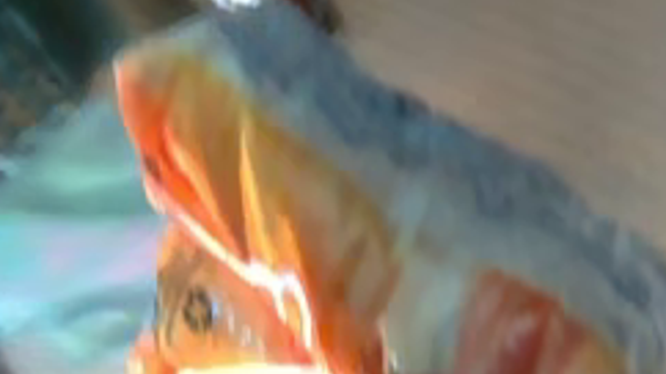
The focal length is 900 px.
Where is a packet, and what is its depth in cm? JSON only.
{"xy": [485, 309], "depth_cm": 7.2}
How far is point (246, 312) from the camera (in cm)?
9.1
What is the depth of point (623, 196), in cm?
20.0
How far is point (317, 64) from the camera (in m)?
0.091
